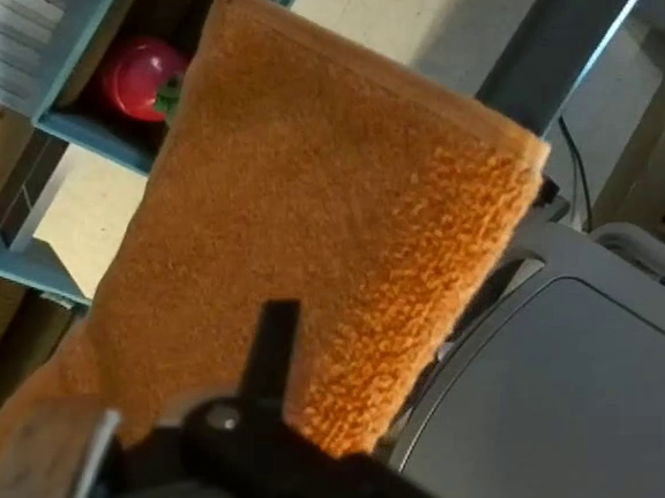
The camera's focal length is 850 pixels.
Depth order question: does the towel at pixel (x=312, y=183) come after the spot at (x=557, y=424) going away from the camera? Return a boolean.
false
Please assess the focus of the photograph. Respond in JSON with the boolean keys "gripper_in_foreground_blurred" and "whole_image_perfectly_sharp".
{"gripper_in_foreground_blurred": true, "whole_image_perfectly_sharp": false}
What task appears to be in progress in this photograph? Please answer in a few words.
Apparently handling an orange towel.
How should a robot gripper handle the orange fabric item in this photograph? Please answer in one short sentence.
It should pinch the fabric firmly by an edge or corner and move it slowly to avoid snagging it on nearby objects.
